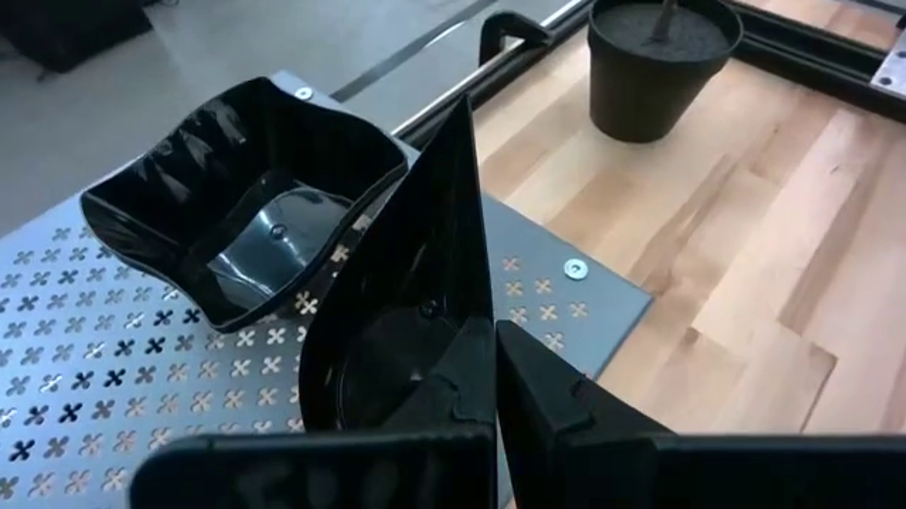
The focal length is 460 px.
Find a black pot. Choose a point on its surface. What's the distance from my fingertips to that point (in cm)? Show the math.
Where the fingertips would meet: pixel (499, 339), depth ≈ 11.0 cm
Black pot: pixel (661, 64), depth ≈ 35.7 cm
Forward = object depth - fingertip depth = 35.7 - 11.0 = 24.7 cm
Right of the fingertips ≈ 15.1 cm
Down from the fingertips ≈ -17.2 cm
Total distance = sqrt(forward^2 + right^2 + down^2) = sqrt(24.7^2 + 15.1^2 + (-17.2)^2) = 33.7 cm
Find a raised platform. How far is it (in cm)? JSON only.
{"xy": [85, 354], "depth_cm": 16.5}
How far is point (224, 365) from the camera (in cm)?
16.1
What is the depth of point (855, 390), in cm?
30.6
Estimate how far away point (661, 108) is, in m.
0.403
